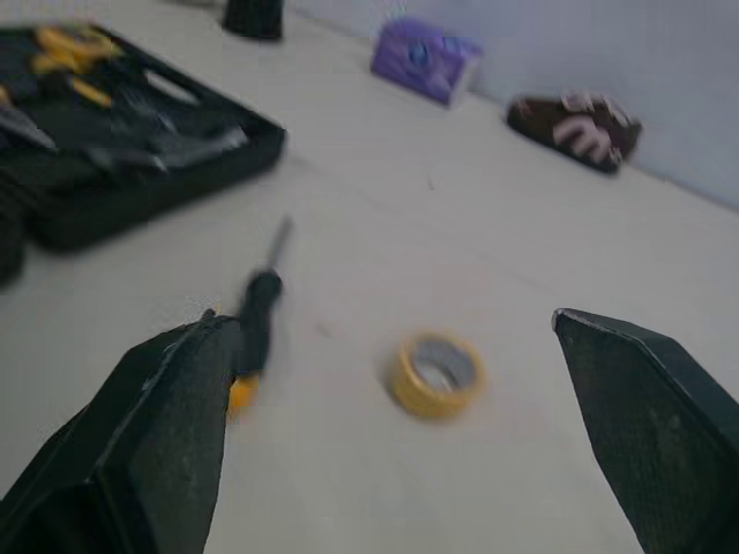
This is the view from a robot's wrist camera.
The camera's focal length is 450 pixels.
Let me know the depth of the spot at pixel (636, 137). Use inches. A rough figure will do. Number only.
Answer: 21
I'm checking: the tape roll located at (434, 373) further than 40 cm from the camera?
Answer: no
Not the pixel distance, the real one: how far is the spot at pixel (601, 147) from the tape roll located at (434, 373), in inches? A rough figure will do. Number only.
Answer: 18
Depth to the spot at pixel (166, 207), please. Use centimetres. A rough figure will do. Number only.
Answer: 26
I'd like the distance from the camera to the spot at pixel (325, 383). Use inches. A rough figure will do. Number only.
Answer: 8
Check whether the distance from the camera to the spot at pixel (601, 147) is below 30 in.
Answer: yes
